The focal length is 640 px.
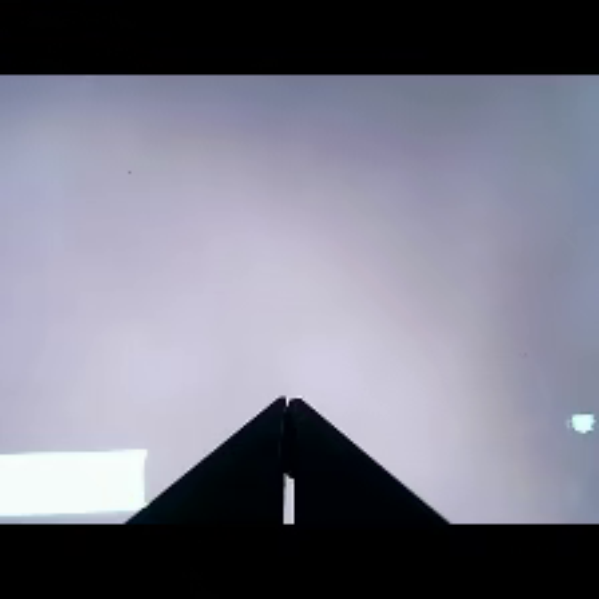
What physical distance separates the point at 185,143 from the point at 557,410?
0.960ft

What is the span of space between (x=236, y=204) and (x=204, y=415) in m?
0.13

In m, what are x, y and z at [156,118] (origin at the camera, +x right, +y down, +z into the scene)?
(-0.074, -0.116, 0.389)

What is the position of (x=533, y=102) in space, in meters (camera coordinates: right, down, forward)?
(0.169, -0.138, 0.426)

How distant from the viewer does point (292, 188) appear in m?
0.40

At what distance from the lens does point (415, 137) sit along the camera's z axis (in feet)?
1.35

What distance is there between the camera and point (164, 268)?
38.6cm

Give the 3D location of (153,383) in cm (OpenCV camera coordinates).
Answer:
(-7.5, 4.4, 38.2)

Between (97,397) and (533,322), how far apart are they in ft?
0.92

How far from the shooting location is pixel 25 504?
36.9 cm

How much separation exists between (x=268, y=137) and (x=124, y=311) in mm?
139

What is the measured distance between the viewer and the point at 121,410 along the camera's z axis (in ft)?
1.24

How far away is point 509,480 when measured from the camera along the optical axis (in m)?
0.41

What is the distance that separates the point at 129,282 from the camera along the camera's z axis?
0.38 metres

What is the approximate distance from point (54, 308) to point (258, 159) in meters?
0.15

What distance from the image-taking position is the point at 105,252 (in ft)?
1.25

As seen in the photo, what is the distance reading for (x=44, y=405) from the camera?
37.3 cm

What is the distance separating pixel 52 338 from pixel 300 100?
0.21 meters
